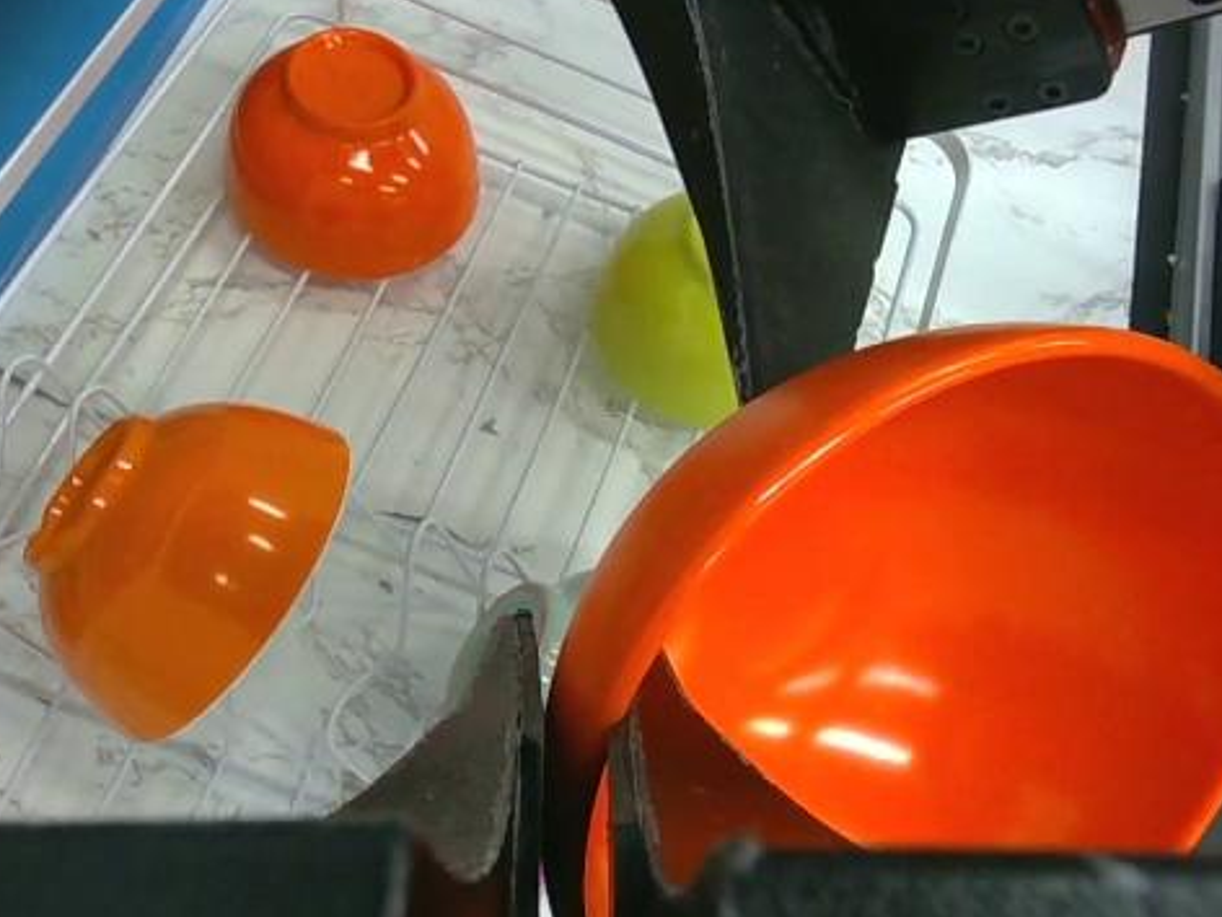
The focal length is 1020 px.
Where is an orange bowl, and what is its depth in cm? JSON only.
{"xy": [353, 148], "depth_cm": 39.6}
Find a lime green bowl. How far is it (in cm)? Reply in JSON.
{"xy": [658, 327], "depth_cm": 40.7}
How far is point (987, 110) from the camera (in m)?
0.183
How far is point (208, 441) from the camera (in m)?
0.304
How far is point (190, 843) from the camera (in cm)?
3.4
